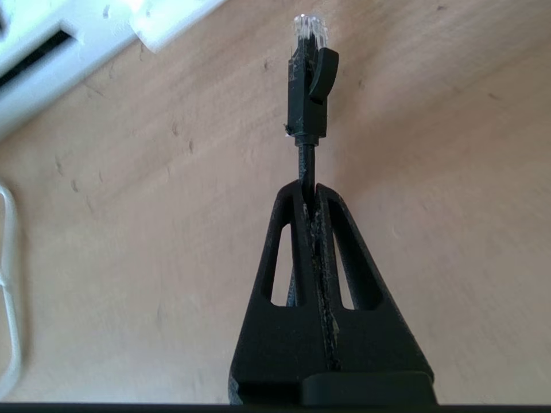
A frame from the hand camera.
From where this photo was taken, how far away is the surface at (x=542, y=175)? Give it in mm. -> roughly 131 millimeters
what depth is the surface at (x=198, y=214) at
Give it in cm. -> roughly 16.4 centimeters
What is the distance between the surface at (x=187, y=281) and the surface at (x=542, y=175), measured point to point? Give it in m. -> roughly 0.143 meters
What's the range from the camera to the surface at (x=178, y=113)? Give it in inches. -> roughly 6.7 inches
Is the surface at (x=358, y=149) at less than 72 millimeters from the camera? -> nope
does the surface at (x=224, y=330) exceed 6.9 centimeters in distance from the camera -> yep
